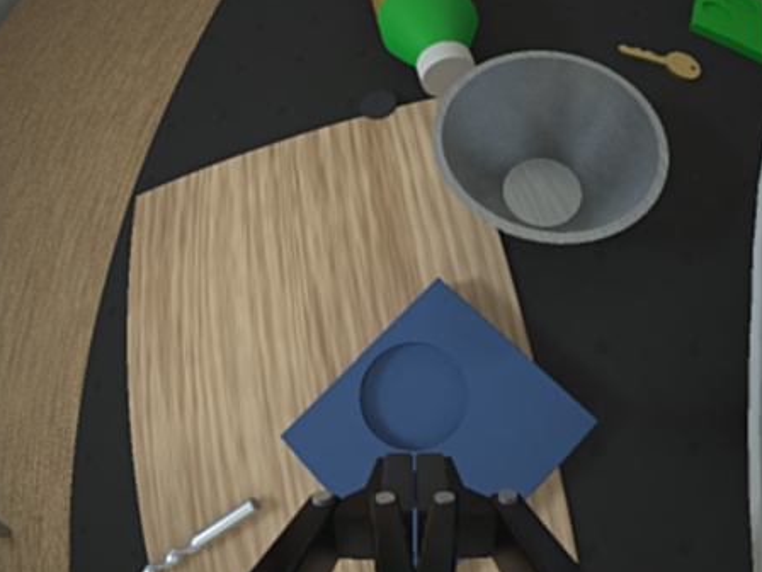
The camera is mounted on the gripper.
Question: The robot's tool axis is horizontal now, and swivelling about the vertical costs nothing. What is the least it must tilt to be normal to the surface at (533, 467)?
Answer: 90 deg

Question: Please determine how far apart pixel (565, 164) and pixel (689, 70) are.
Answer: 12.5 cm

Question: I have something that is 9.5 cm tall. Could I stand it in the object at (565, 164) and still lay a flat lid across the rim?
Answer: no

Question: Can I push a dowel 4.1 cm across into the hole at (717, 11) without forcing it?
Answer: no

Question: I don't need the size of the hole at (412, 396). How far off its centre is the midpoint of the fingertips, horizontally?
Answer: 3.1 cm

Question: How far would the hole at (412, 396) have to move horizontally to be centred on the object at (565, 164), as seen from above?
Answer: 11.8 cm

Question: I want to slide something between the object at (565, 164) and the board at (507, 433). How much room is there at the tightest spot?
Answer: 3.5 cm

